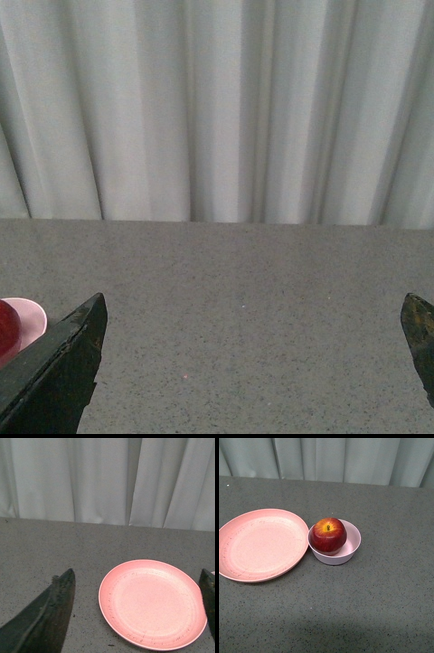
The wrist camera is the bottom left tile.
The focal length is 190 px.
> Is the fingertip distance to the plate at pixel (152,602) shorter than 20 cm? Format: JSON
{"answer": false}
